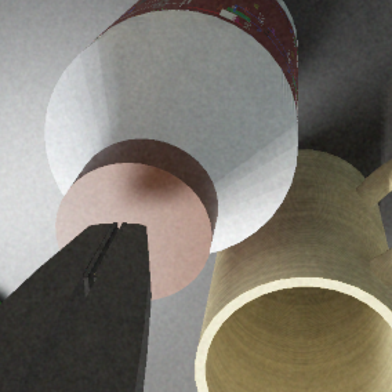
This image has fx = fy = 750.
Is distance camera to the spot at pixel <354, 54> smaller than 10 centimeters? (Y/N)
N

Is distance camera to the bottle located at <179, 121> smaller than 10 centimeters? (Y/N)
N

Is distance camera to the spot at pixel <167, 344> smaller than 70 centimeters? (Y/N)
Y

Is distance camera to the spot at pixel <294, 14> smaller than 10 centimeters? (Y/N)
N

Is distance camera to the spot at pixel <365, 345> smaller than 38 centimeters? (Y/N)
Y

